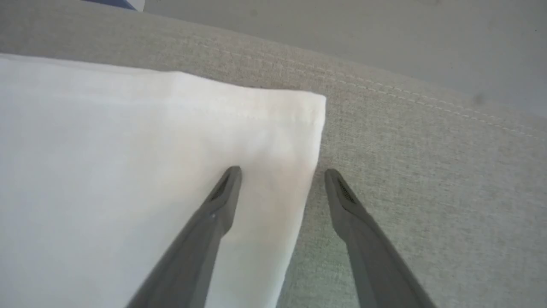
Give the 3D distance separating the cushion located at column 427, row 179 and the point at column 457, row 200. (in cm) Answer: Roughly 2.2 cm.
In this picture, how far from the camera is the cushion located at column 427, row 179 (cm)? Answer: Roughly 11.9 cm.
Measure how far the point at column 343, row 154 and the point at column 350, row 68 are from each other. (in cm) Answer: Roughly 5.0 cm.
